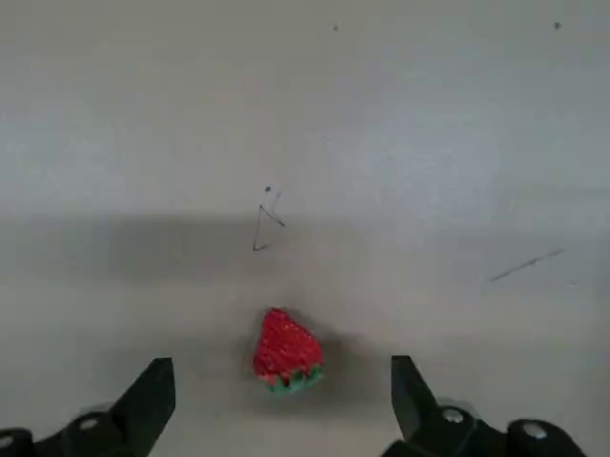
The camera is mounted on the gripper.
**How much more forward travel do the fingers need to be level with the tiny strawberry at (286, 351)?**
0.6 centimetres or so.

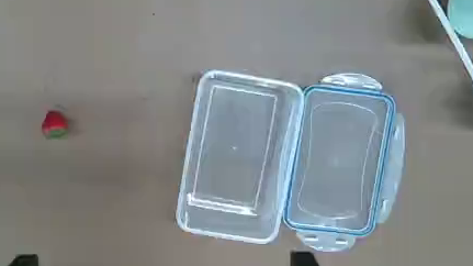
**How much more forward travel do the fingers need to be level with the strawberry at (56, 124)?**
40.4 centimetres or so.

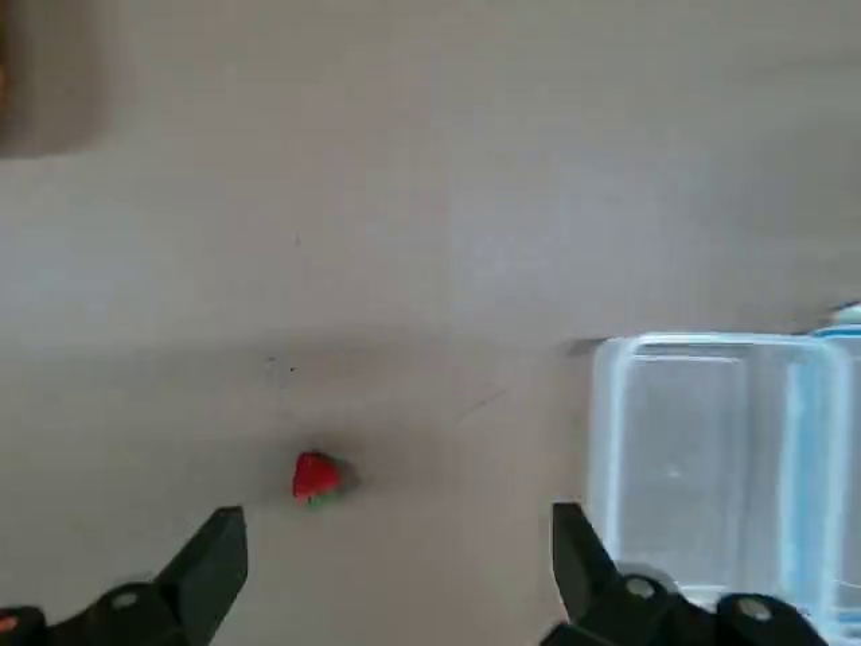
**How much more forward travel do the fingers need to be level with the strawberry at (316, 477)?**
17.5 centimetres or so.

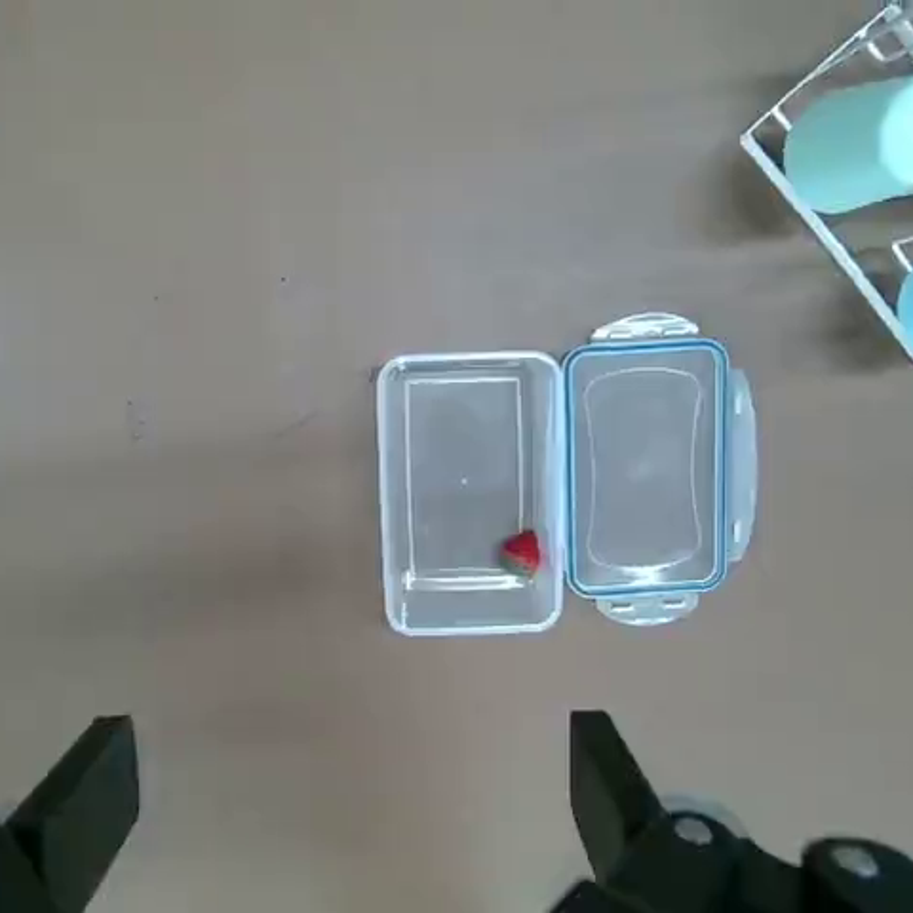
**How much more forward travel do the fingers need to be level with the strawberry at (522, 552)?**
42.4 centimetres or so.

